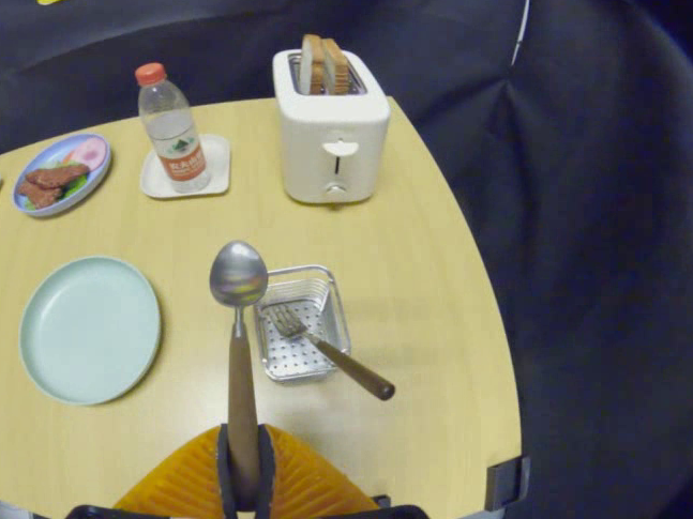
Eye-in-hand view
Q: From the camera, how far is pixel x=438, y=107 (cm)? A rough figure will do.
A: Pixel x=438, y=107 sits about 77 cm away.
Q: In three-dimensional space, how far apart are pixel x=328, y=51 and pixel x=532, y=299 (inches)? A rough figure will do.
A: Looks like 26 in.
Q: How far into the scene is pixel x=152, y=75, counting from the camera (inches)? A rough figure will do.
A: Estimated at 10 in.
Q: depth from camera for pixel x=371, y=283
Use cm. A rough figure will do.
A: About 41 cm from the camera.
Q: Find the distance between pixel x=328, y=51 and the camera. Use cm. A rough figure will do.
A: 35 cm from the camera.
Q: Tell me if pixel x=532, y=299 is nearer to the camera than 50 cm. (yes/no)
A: No.
